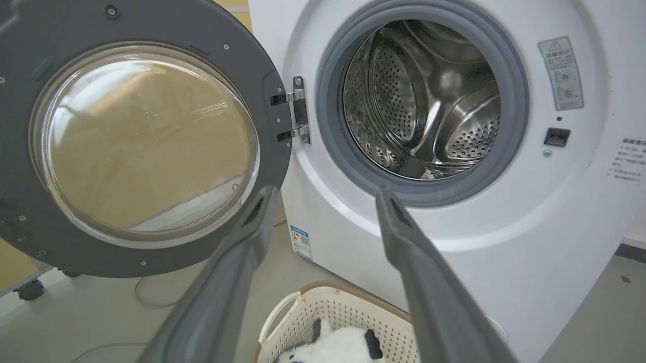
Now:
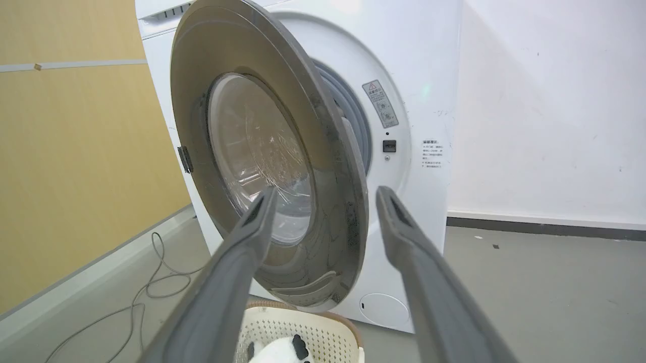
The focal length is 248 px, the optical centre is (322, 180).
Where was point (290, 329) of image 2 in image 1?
[361, 319]
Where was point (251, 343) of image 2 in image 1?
[318, 319]
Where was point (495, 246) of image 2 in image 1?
[625, 279]
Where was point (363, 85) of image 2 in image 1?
[540, 44]
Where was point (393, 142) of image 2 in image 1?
[566, 132]
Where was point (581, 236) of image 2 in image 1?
out of view
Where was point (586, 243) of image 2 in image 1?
out of view
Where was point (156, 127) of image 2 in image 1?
hidden
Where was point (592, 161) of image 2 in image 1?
out of view
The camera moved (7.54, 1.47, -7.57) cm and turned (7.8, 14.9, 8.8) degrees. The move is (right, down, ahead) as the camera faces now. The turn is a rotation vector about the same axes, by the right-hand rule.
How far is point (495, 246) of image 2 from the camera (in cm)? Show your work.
In image 1: (625, 279)
Lens distortion: too large to triangulate
Depth ≈ 86.0 cm
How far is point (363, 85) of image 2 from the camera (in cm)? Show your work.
In image 1: (540, 44)
Lens distortion: too large to triangulate
Depth ≈ 41.5 cm
